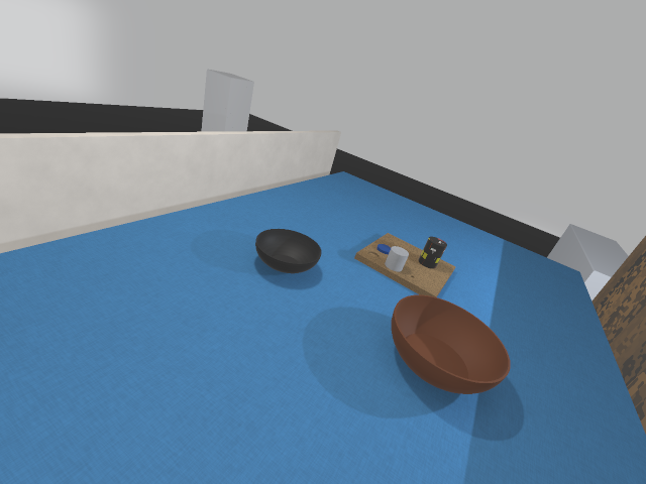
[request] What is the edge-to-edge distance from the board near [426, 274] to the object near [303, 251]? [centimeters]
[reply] 11
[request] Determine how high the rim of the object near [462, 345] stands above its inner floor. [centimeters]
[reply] 5
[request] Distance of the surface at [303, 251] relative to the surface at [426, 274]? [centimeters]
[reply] 27
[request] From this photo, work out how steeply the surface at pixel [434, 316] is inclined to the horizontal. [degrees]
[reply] 61
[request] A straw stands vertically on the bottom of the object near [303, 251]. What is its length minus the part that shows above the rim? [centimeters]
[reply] 4
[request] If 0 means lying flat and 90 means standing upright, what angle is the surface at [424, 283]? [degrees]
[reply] 1
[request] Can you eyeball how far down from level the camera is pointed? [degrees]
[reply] 27
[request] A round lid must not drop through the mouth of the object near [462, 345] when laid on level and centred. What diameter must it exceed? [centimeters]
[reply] 16
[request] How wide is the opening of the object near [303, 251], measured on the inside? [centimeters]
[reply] 12
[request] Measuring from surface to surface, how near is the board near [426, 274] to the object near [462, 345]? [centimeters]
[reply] 9
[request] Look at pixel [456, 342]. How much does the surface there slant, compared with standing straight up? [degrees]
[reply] 46
